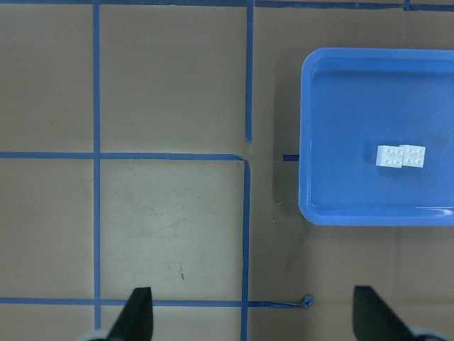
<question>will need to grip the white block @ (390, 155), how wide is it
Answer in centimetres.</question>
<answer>around 3.8 cm</answer>
